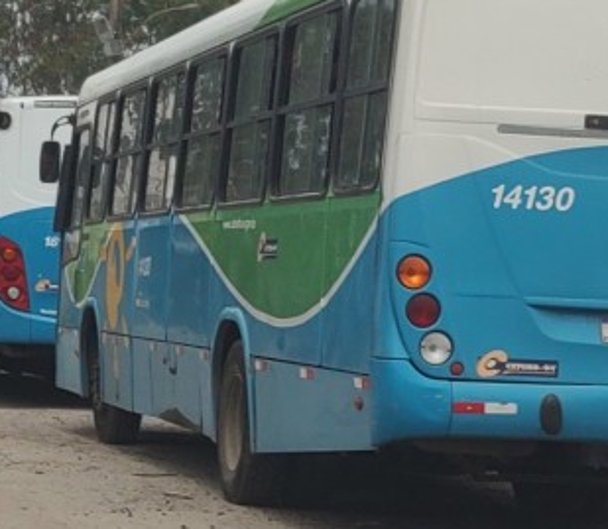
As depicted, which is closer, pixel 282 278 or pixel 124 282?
pixel 282 278

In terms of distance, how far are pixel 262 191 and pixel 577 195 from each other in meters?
2.69

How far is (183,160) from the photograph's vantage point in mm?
13964

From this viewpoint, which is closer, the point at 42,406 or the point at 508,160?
the point at 508,160

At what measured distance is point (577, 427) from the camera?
966 centimetres

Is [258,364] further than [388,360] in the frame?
Yes

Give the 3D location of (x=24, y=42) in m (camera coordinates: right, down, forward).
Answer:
(-7.53, -6.00, 55.75)

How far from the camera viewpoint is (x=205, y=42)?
1363 cm

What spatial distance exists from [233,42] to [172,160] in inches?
65.1

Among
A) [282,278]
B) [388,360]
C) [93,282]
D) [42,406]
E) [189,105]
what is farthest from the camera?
[42,406]

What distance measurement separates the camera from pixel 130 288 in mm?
15262

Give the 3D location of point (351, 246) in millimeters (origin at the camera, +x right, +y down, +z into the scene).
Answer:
(235, -88, 10246)

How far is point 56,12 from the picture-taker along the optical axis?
55.1 metres

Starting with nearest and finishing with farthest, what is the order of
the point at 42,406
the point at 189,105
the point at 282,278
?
1. the point at 282,278
2. the point at 189,105
3. the point at 42,406

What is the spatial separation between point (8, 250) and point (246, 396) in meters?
8.86

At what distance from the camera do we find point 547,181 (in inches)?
382

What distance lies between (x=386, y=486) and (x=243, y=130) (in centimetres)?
277

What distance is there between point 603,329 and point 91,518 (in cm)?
332

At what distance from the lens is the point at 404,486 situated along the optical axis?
45.6 feet

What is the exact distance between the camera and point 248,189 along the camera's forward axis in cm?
1224

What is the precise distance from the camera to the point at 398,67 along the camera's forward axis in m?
9.73

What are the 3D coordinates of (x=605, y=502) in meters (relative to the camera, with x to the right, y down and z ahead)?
(1.81, 1.43, 12.36)

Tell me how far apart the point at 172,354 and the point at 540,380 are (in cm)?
477
